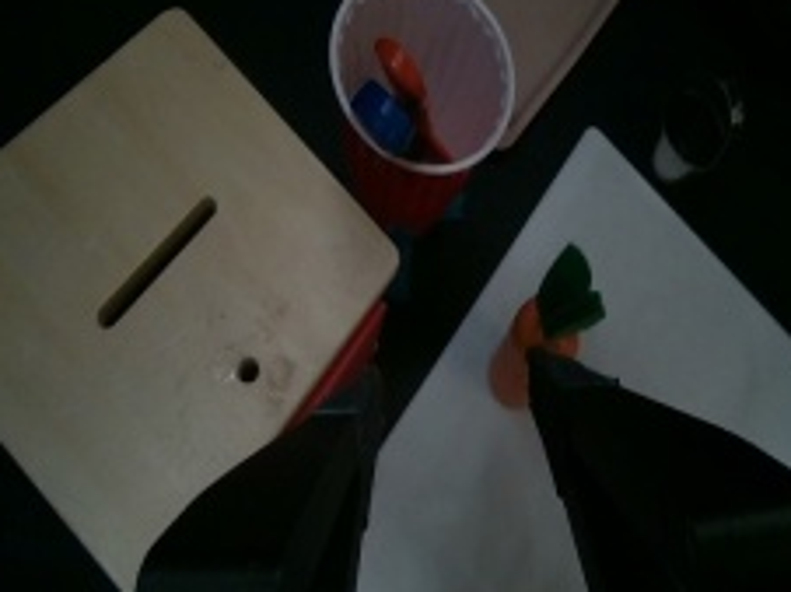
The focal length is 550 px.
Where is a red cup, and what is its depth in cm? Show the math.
Pixel: (460, 50)
Endpoints: (345, 111), (513, 79)
Apparent size = sqrt((513 - 345)^2 + (111 - 79)^2) = 171 px
Real size: about 9.5 cm
Distance = focal length * real size / apparent size = 550 * 9.5 / 171 = 30.6 cm
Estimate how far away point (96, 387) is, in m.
0.212
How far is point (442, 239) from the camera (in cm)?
40.1
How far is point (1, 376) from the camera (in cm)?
20.5
